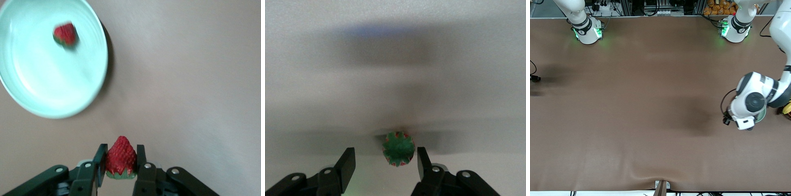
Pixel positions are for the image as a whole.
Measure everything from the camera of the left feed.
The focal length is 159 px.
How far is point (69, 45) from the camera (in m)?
0.24
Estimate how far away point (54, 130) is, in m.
0.29
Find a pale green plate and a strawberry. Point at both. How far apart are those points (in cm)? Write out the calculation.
Pale green plate: at (24, 102), depth ~ 26.8 cm
Strawberry: at (120, 157), depth ~ 13.3 cm
Difference in the image plane ~ 18.0 cm
Depth difference = 26.8 - 13.3 = 13.5 cm
Distance = sqrt(difference in the image plane**2 + depth difference**2) = sqrt(18.0**2 + 13.5**2) = 22.5 cm
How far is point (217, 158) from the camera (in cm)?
24.9
